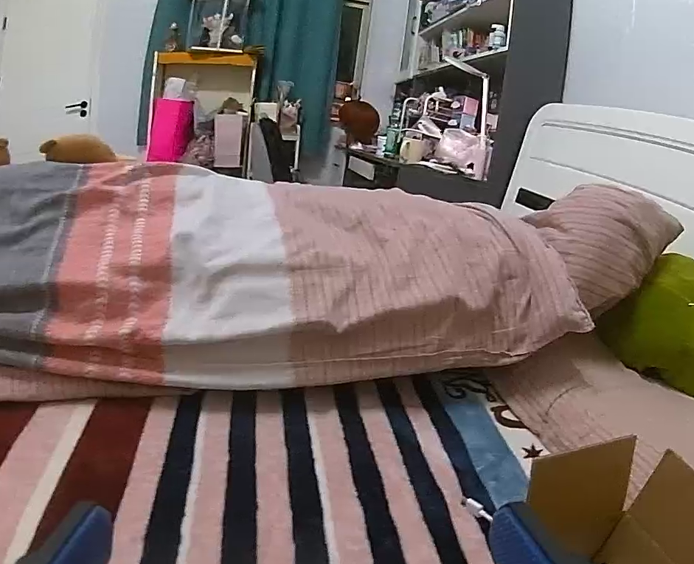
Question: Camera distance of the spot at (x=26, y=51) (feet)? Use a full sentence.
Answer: The estimated depth of the spot at (x=26, y=51) from the camera is 7.7ft.

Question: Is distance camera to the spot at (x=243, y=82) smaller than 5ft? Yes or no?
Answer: no

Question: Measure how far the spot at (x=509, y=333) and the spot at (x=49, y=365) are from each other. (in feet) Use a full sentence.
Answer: The direct distance between the spot at (x=509, y=333) and the spot at (x=49, y=365) works out to 2.0ft.

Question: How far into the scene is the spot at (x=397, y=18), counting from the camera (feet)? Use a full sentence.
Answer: The distance from the camera to the spot at (x=397, y=18) is 9.0ft.

